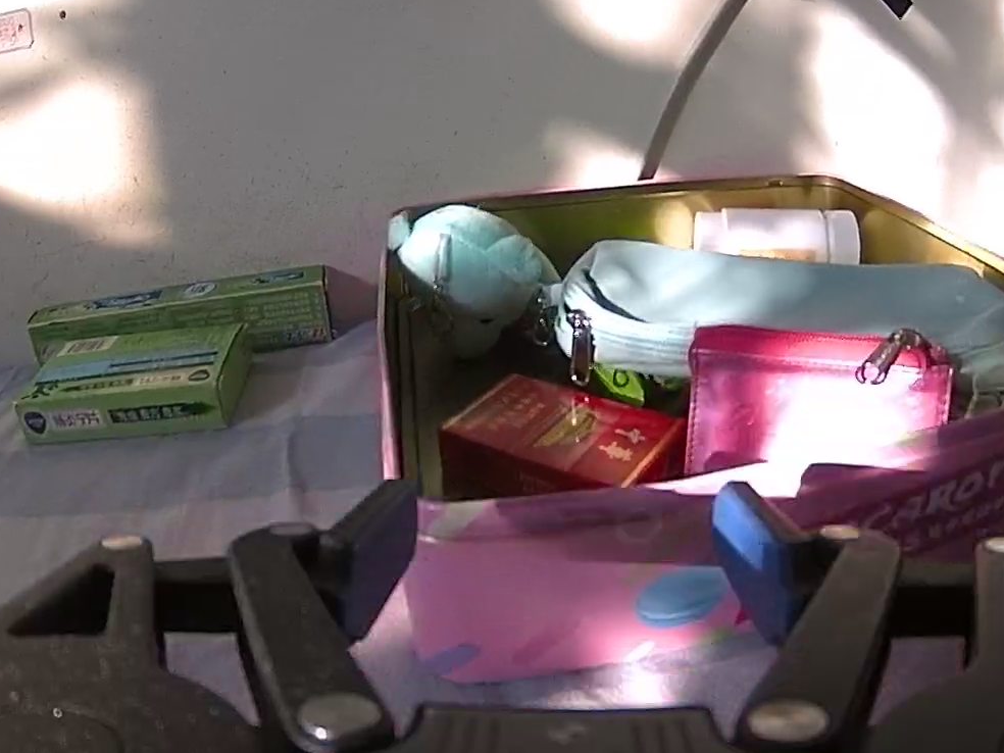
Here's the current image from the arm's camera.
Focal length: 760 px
Input: Horizontally in the camera view, the space between the light blue pouch and the teal plush toy lies on which side of the teal plush toy, right or left?
Output: Right
Input: If the arm drove the camera straight at either of the white jar or the pink wallet at the same speed, which would leave more time to stop before impact?
Output: The white jar
Input: If this photo were mirrored horizontally, would the teal plush toy appear to the left or right of the light blue pouch?
Output: Right
Input: Hit the pink wallet from its left side, as seen in the image: would it move toward the picture's middle?
Output: No
Input: Turning the image 90 degrees clockwise, in which half would the white jar land, top or bottom?
Output: Bottom
Input: Sweeping sideways from the photo's centre, which direction gets you to the white jar before you hit the edge, left or right?
Output: Right
